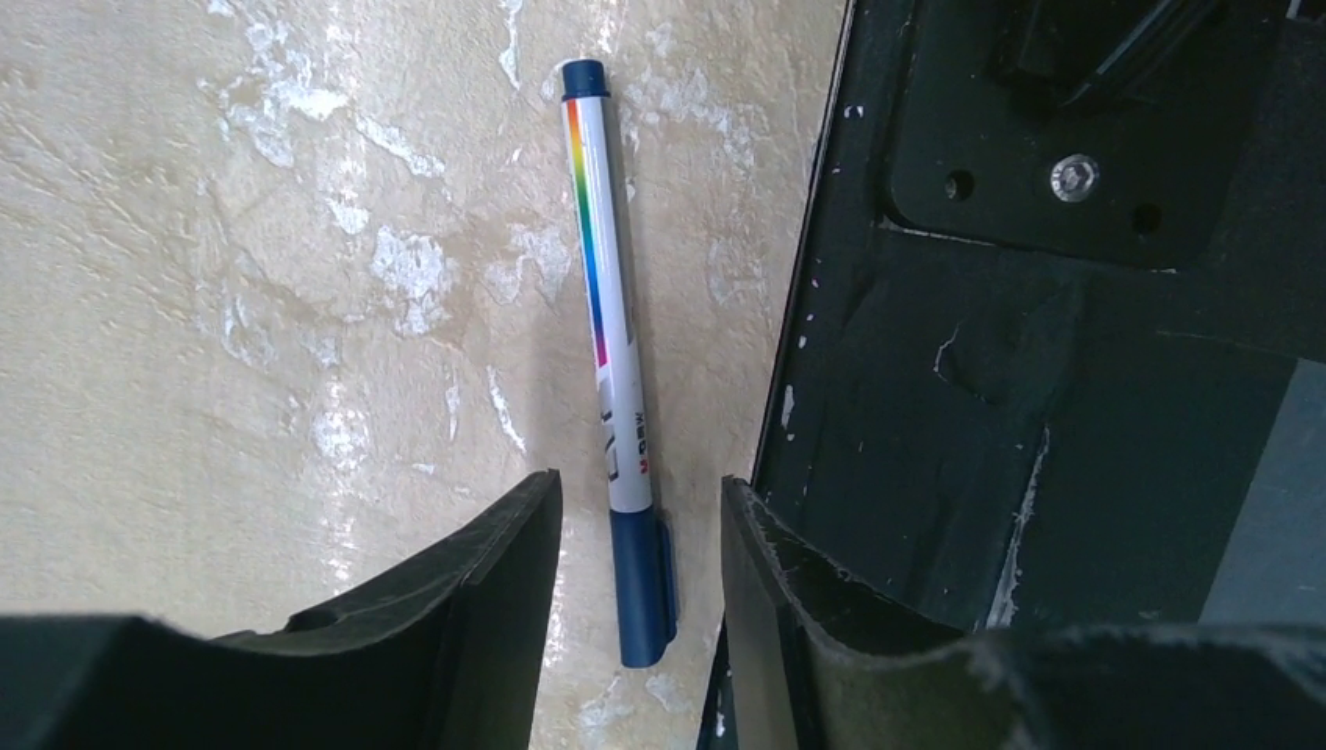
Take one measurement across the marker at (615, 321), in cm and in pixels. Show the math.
True size ~ 14.1 cm
Edge pixels: (588, 60), (652, 663)
Size in the image = sqrt((652 - 588)**2 + (663 - 60)**2) = 606 px
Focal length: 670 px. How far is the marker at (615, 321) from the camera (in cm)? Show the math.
Depth = focal length * true size / size in the image = 670 * 14.1 / 606 = 15.6 cm
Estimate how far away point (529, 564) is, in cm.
11.3
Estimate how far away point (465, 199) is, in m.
0.152
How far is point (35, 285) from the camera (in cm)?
15.7
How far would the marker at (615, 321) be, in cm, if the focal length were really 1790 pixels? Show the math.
Depth = focal length * true size / size in the image = 1790 * 14.1 / 606 = 41.6 cm
